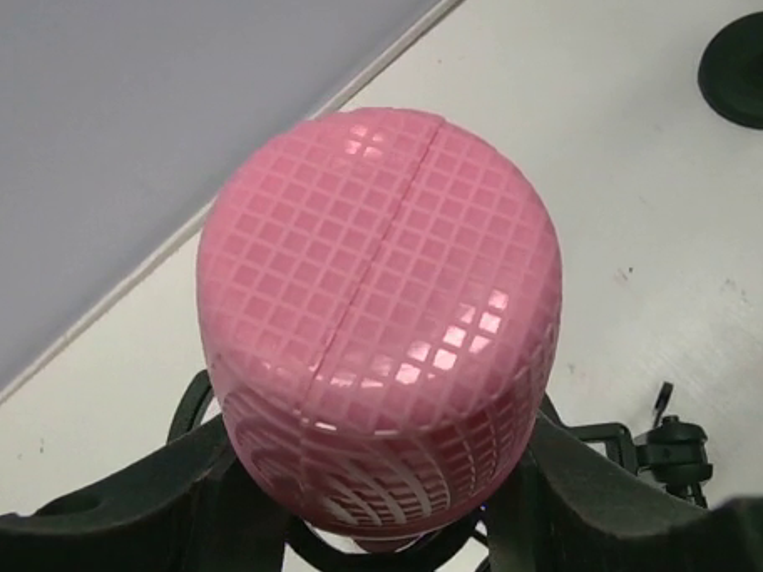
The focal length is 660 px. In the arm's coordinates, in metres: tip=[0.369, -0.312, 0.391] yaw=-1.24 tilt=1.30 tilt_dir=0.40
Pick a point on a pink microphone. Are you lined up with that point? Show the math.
Pink microphone: pixel (378, 261)
Where the gripper would land if lowered vertically: (391, 384)
Error right in the image ≈ 0.020 m
Error up in the image ≈ -0.008 m (as if seen from straight overhead; perspective puts the point's pixel above the landing spot)
Image right, in the arm's axes = (cos(yaw), sin(yaw)) = (cos(-1.24), sin(-1.24)) = (0.325, -0.946)
Image up, in the arm's axes = (-sin(yaw), cos(yaw)) = (0.946, 0.325)
Move = error right × image right + error up × image up = 0.020 × (0.325, -0.946) + (-0.008) × (0.946, 0.325) = (-0.001, -0.022) m
Goal = tip + move = (0.369, -0.312) + (-0.001, -0.022) = (0.368, -0.334) m
Distance to move = √((-0.001)² + (-0.022)²) = 0.022 m
Lined up (within 0.02 m)? 0.022 ≥ 0.02, so no
